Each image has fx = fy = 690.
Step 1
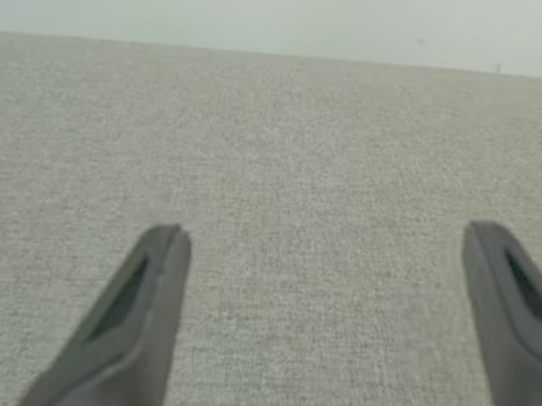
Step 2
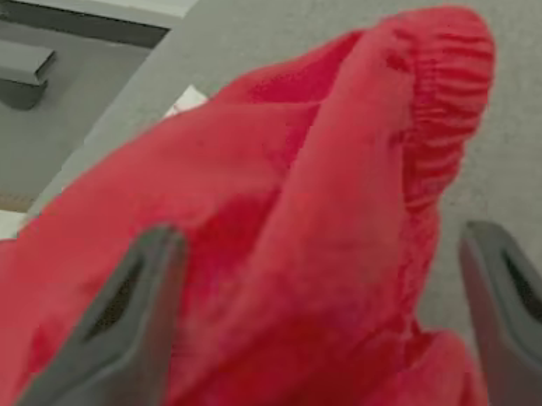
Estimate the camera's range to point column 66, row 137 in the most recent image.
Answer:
approximately 0.787 meters
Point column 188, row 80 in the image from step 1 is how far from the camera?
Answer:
approximately 0.391 meters
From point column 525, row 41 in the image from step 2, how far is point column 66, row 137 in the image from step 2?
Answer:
approximately 0.629 meters
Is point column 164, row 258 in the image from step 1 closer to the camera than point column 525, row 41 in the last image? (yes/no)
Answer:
yes
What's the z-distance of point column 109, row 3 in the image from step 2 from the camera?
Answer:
approximately 0.837 meters
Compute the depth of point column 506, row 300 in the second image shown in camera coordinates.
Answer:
approximately 0.084 meters
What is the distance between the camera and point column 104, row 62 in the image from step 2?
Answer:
approximately 0.866 meters
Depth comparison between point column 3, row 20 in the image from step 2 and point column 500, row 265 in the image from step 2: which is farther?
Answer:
point column 3, row 20 in the image from step 2
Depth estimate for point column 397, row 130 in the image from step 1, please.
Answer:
approximately 0.347 meters
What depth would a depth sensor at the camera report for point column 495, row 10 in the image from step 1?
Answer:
approximately 0.677 meters
